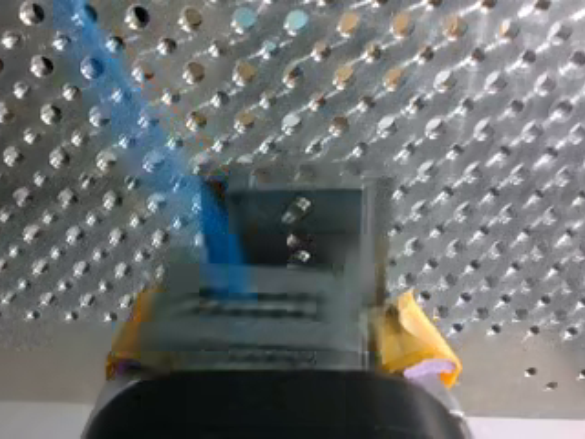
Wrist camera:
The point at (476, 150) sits 10 inches from the camera.
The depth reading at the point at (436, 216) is 10 inches.
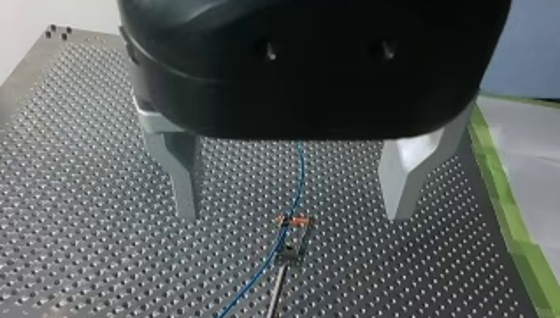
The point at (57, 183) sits 28 inches from the camera.
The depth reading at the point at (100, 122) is 33 inches.
